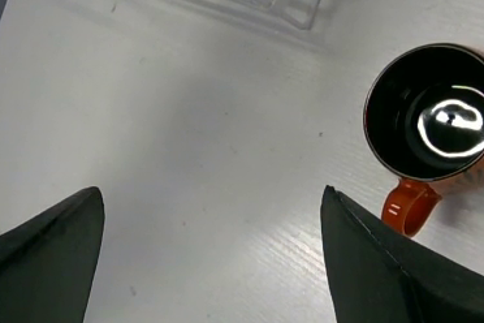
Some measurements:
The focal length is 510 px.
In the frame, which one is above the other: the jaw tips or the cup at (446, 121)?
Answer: the cup at (446, 121)
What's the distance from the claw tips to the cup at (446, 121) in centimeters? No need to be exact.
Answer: ~20 cm
